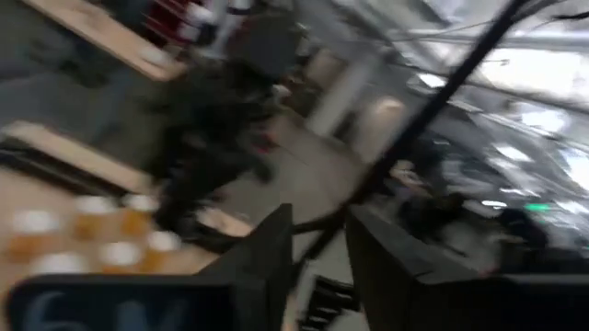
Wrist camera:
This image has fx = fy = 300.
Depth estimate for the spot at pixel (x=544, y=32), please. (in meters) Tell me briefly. The camera is 2.94 m from the spot at pixel (x=544, y=32).
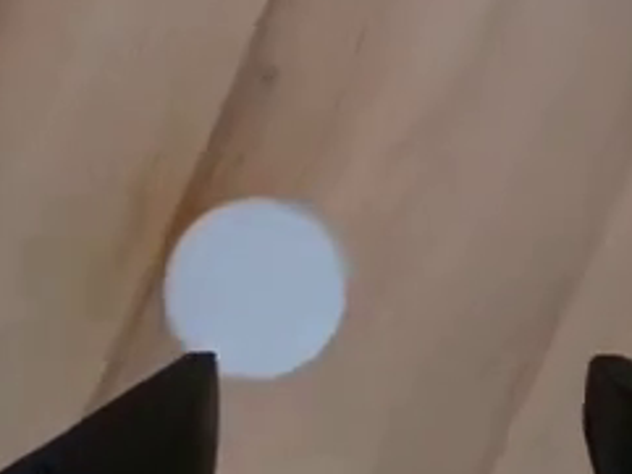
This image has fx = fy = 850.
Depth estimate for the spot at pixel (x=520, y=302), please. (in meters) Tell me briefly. The camera is 0.30 m from the spot at pixel (x=520, y=302).
